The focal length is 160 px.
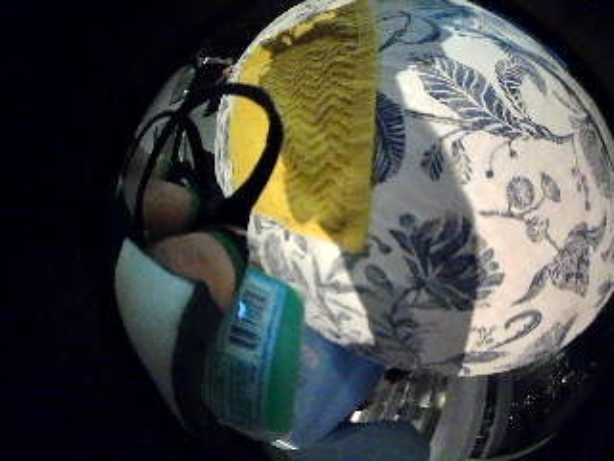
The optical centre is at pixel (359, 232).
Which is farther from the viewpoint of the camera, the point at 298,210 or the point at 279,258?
the point at 279,258

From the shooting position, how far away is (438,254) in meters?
0.099

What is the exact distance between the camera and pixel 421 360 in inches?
5.83

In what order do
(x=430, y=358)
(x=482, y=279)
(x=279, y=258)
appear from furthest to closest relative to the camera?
1. (x=279, y=258)
2. (x=430, y=358)
3. (x=482, y=279)

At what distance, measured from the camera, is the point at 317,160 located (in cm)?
11.6

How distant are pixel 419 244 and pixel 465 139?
75 millimetres

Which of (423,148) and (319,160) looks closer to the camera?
(423,148)

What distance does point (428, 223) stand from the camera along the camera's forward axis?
9.6 centimetres

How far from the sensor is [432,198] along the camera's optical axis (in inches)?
3.49

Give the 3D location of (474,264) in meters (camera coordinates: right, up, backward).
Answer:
(0.078, -0.021, -0.087)

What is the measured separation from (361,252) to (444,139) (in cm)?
10.4

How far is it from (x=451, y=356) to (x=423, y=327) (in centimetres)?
6.6

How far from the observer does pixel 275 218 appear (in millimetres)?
180

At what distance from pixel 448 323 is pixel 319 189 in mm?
165

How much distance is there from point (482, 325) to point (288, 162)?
0.772 ft

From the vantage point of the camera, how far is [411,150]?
0.084 metres

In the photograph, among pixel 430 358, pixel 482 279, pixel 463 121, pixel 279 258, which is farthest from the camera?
pixel 279 258

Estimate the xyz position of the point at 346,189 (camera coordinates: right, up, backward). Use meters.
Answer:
(-0.010, 0.032, -0.113)

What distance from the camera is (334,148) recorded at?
10.5 cm

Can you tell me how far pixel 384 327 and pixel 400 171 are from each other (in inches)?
6.23

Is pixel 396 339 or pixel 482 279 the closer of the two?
pixel 482 279

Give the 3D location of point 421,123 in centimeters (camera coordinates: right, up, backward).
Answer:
(3.6, 6.5, -7.4)

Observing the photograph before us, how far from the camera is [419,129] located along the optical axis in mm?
76
